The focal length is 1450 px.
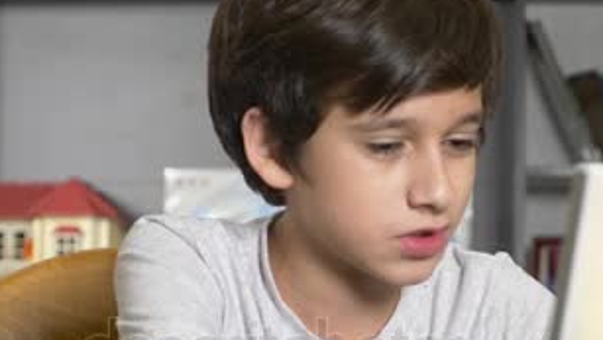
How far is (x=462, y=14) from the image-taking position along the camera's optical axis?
121cm

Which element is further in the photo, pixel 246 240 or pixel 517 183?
pixel 517 183

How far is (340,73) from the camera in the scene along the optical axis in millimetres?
1191

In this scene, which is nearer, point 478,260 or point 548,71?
point 478,260

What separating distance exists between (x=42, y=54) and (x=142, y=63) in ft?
0.69

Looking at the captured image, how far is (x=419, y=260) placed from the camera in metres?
1.16

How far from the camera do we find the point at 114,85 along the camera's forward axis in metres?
3.02

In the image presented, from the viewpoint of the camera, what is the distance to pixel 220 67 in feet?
4.43

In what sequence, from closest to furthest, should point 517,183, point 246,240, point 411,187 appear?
1. point 411,187
2. point 246,240
3. point 517,183

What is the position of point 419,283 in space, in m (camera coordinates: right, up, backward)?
(0.11, -0.10, -1.31)

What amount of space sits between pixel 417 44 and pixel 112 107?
6.28 ft

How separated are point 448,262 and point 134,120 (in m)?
1.68

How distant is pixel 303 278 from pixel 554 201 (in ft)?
5.61

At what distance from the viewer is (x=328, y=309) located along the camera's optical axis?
134 centimetres

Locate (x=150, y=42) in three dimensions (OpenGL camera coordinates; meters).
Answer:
(-0.32, 0.27, -3.02)

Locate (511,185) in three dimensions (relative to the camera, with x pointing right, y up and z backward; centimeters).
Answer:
(39, -3, -271)

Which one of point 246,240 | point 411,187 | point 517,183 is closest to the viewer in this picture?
point 411,187

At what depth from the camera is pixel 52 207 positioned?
2.73 m

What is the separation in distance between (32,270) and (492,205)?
174cm

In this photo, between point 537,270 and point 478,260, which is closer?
point 478,260

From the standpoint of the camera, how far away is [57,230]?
108 inches

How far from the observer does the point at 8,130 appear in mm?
3011

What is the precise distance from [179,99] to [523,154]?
76 cm
